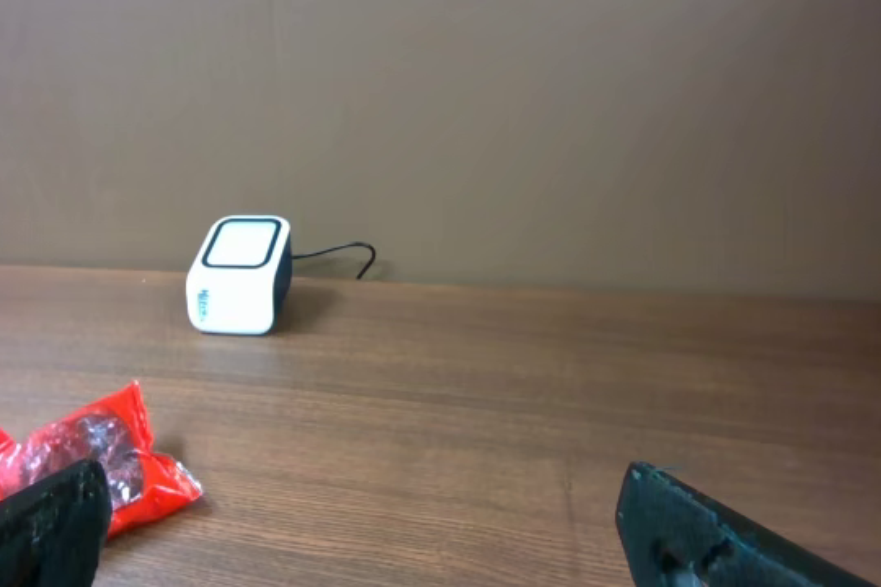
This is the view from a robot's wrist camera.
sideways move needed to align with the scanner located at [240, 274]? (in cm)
Left 12.2 cm.
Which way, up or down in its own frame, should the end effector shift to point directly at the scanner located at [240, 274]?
Down.
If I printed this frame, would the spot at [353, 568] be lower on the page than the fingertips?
Yes.
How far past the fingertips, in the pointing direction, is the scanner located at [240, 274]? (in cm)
Approximately 40.0 cm.
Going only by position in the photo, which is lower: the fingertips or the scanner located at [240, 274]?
The fingertips.
